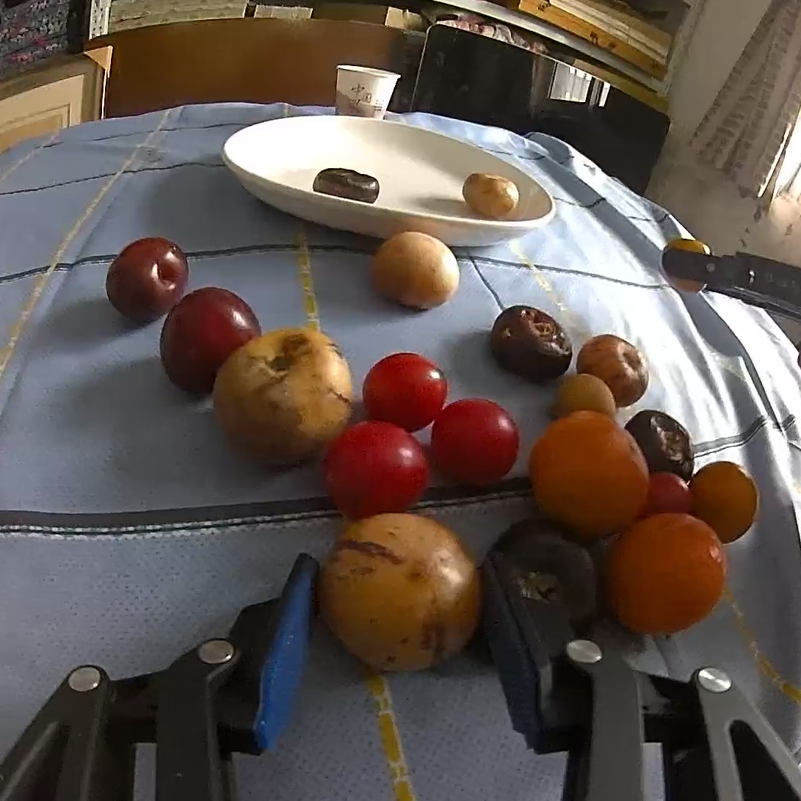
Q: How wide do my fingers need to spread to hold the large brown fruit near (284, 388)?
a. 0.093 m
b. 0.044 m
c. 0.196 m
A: b.
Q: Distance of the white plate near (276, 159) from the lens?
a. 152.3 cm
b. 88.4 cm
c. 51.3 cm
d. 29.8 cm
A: d.
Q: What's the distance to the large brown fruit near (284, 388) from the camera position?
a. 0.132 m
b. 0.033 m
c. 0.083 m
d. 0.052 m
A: a.
